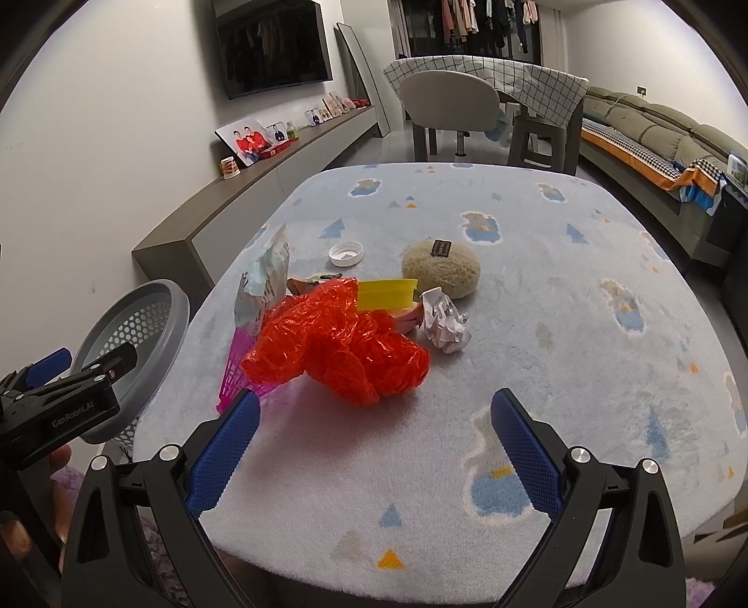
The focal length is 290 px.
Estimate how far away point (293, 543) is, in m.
0.139
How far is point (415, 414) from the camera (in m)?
0.197
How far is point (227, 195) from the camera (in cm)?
78.3
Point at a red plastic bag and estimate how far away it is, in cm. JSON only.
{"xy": [318, 334], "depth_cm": 15.0}
